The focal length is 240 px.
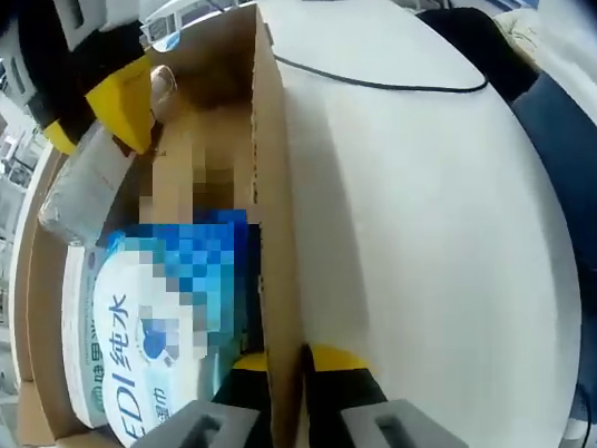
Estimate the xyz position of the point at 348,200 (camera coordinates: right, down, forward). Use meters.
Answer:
(0.031, -0.015, 0.146)

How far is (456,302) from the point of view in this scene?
0.364ft

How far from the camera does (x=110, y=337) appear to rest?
0.241 ft

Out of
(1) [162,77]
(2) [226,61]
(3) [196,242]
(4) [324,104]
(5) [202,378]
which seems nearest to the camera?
(5) [202,378]

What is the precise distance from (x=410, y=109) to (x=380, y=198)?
0.308 feet

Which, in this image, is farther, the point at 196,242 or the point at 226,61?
the point at 226,61

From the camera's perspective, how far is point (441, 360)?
0.330ft

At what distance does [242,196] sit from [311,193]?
0.154 ft

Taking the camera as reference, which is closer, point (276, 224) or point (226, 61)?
point (276, 224)

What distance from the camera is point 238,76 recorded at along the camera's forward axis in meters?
0.166

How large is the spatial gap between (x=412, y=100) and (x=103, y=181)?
224mm

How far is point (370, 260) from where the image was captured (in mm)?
130

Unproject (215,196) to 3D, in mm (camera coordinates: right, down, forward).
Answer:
(-59, -20, 161)

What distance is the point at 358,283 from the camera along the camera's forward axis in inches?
4.99

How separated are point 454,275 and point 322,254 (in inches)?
3.30

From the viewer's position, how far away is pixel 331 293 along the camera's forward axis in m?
0.127

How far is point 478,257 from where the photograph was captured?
0.117m
